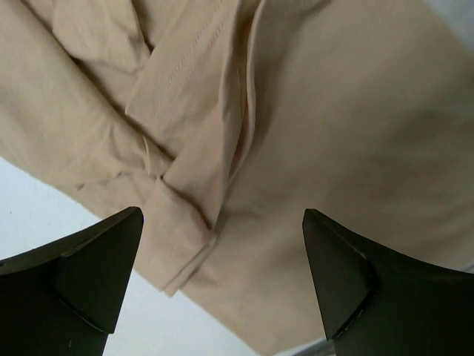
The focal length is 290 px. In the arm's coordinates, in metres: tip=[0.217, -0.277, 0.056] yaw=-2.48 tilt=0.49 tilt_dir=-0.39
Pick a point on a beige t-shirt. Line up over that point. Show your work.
Beige t-shirt: pixel (355, 111)
Spot straight below the gripper: (239, 180)
Error right in the picture ≈ 0.061 m
Error up in the picture ≈ 0.048 m
Picture right, in the arm's axes = (cos(yaw), sin(yaw)) = (cos(-2.48), sin(-2.48)) = (-0.789, -0.614)
Picture up, in the arm's axes = (-sin(yaw), cos(yaw)) = (0.614, -0.789)
Move = error right × picture right + error up × picture up = 0.061 × (-0.789, -0.614) + 0.048 × (0.614, -0.789) = (-0.019, -0.075) m
Goal = tip + move = (0.217, -0.277) + (-0.019, -0.075) = (0.198, -0.352) m
Length of the move = √((-0.019)² + (-0.075)²) = 0.077 m
Lined up before moving (within 0.02 m)? 0.077 ≥ 0.02, so no
